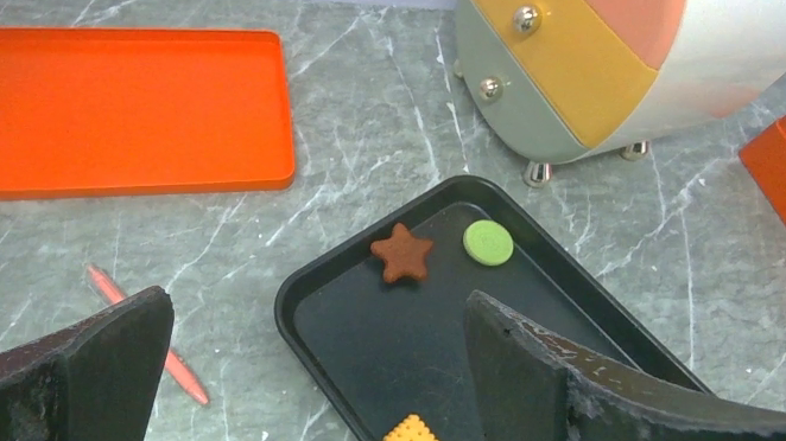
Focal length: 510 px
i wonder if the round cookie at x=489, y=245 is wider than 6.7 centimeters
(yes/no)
no
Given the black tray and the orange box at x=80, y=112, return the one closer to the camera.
the black tray
